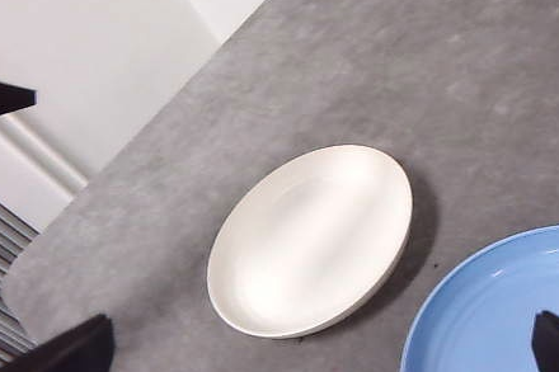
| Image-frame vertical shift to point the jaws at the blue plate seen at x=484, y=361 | Down. |
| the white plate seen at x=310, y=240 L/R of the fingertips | Left. |
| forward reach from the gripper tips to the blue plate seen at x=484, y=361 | 19.8 cm. |
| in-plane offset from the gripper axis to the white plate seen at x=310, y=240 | 1.1 cm to the left, 15.1 cm down. |
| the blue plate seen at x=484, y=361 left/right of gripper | Right. |
